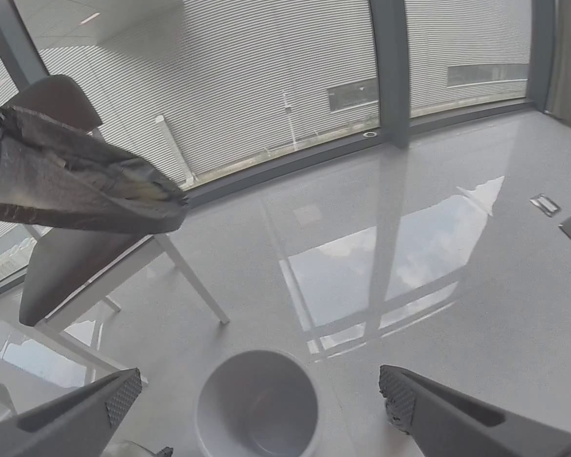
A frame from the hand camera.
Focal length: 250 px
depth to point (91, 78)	78 centimeters
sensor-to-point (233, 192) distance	124 centimeters
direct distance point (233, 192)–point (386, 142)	87 centimeters
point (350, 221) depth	95 centimeters
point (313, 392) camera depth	36 centimeters
